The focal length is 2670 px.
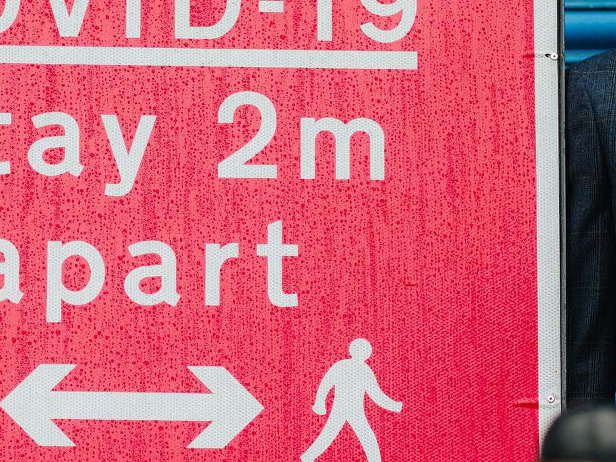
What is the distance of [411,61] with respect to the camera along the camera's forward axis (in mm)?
5087

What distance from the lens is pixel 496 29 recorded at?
16.8 ft

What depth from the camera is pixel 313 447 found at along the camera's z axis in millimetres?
4918

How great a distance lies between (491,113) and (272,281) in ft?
1.72

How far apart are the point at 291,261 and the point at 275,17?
0.49 meters

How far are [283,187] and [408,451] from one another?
547 millimetres

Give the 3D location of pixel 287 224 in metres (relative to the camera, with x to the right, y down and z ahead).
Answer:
(-0.04, -0.01, 5.01)

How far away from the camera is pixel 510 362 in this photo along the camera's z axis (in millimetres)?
4976

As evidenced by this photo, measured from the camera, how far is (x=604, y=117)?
5131 mm

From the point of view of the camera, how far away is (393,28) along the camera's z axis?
512 centimetres

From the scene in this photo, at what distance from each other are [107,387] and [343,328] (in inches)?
17.8

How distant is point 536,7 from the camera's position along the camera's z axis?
16.8ft

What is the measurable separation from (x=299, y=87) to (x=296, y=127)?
82 mm

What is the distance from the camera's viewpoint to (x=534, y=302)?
4990 mm

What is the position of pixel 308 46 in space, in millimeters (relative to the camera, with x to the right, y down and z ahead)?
(0, -353, 5102)

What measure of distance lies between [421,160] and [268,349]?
46cm

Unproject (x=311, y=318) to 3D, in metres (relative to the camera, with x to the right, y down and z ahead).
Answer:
(0.01, 0.16, 4.97)

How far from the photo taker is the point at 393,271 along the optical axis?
4.99m
